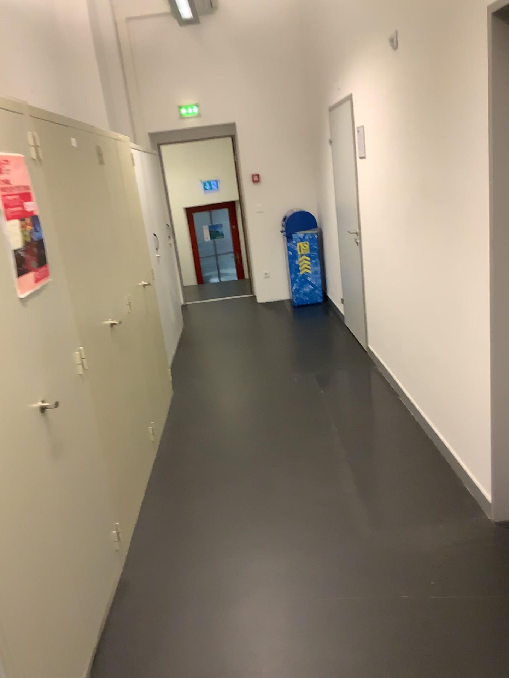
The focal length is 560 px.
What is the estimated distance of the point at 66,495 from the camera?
75.6 inches

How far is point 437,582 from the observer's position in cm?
212

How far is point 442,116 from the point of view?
2.37m

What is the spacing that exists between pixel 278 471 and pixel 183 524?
2.02 feet

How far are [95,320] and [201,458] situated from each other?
112 cm

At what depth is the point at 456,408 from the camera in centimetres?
263

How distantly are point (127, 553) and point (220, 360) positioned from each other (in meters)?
2.51

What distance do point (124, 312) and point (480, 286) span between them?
191cm

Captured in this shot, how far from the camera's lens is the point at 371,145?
3625 millimetres

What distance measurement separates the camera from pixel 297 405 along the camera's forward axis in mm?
3826

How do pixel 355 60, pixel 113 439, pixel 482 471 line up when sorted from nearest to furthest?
1. pixel 482 471
2. pixel 113 439
3. pixel 355 60

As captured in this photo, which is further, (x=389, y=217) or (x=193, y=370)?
(x=193, y=370)

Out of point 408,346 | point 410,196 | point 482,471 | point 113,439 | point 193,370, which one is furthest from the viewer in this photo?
point 193,370

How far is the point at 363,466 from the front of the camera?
299 centimetres

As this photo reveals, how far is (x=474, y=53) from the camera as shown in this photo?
6.55 ft

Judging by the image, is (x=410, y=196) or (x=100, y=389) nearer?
(x=100, y=389)

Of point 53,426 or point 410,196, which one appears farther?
point 410,196

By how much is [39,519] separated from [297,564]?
1102mm

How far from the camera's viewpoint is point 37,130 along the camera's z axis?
81.9 inches

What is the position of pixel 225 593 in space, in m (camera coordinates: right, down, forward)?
(-0.11, 1.02, 2.19)

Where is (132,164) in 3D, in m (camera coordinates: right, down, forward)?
(-0.93, -1.29, 4.33)

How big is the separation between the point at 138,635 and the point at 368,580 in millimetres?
884

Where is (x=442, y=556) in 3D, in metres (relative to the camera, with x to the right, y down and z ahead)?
(0.76, 0.90, 2.26)
